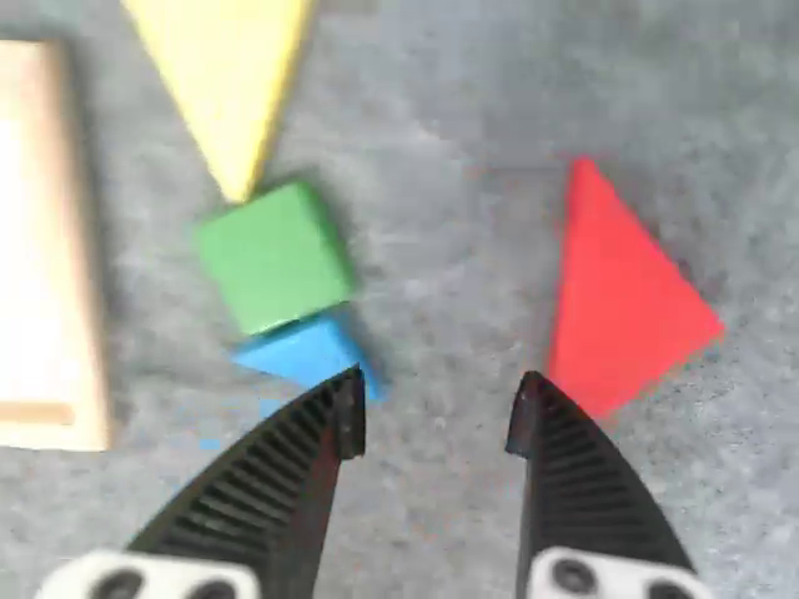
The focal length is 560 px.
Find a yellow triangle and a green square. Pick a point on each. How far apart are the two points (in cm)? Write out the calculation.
Yellow triangle: at (222, 55), depth ≈ 14.4 cm
Green square: at (272, 256), depth ≈ 16.3 cm
Gap in the image plane ≈ 5.0 cm
Depth gap = 16.3 - 14.4 = 1.9 cm
Distance = sqrt(gap in the image plane^2 + depth gap^2) = sqrt(5.0^2 + 1.9^2) = 5.3 cm
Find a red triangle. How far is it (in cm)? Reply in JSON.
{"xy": [633, 318], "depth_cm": 18.1}
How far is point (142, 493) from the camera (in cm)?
20.4
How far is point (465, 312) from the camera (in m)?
0.180
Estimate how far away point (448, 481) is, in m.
0.203
